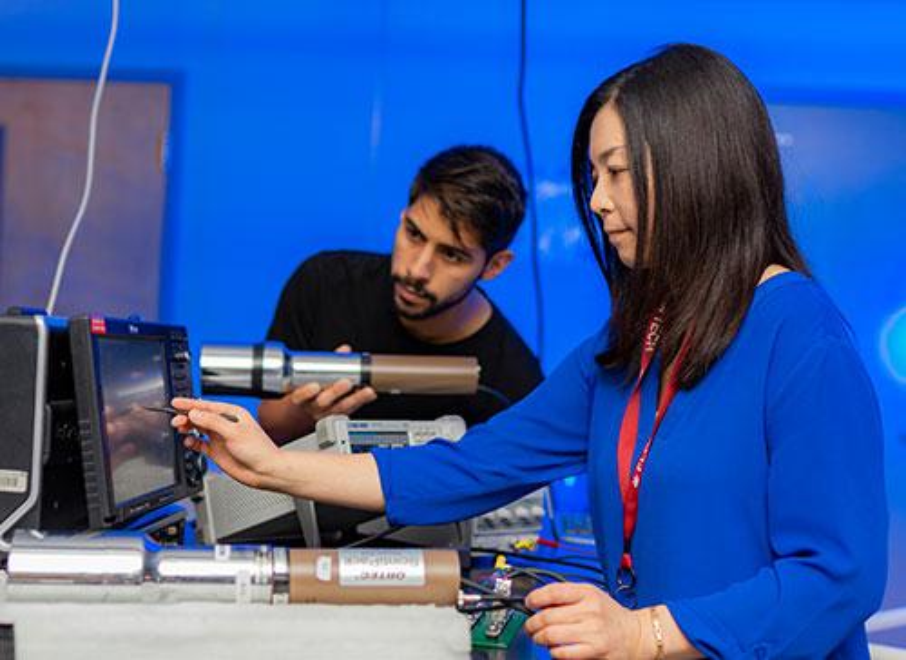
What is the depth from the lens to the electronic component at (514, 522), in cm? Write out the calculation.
Edges: (470, 543), (546, 510)
Physical size across the line of sight ≈ 16.5 cm
Size in pixels = sqrt((546 - 470)^2 + (543 - 510)^2) = 83 px
Focal length ≈ 1180 px
Distance = focal length * physical size / size in pixels = 1180 * 16.5 / 83 = 234.6 cm
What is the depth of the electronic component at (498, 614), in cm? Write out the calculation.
Edges: (499, 569), (499, 650)
Physical size across the line of sight ≈ 10.7 cm
Size in pixels = 650 - 569 = 81 px
Distance = focal length * physical size / size in pixels = 1180 * 10.7 / 81 = 155.9 cm
